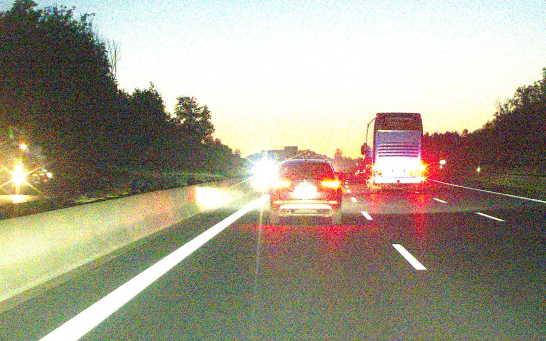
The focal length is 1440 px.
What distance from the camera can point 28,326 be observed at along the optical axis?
43.9ft

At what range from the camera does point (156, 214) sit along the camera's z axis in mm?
29893

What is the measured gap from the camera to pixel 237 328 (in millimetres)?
13442

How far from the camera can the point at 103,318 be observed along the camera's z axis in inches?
557

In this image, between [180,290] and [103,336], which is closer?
[103,336]

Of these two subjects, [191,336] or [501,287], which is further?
[501,287]

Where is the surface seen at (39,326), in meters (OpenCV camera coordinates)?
(-2.16, 1.43, 13.43)

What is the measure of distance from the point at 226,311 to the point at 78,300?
1920mm

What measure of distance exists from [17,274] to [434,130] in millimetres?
56045

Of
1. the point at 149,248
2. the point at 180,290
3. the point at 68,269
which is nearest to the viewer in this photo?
the point at 180,290

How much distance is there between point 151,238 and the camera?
89.9ft

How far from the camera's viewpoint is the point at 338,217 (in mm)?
33305

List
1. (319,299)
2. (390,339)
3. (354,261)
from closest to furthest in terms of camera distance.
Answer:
(390,339) → (319,299) → (354,261)

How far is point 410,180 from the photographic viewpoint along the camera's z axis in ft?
233

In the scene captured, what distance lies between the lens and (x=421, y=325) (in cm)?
1387

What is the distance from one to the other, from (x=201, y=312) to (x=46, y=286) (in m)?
3.12

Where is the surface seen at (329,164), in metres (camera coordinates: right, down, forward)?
(1.29, -0.14, 33.21)

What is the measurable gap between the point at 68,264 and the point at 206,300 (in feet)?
11.2

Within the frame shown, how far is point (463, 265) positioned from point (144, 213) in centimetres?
812

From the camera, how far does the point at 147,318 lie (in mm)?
14292

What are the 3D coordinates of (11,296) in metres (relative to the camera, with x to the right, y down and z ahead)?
(-2.74, 1.31, 15.19)

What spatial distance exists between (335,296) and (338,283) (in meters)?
1.77

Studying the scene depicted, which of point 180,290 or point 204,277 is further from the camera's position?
point 204,277
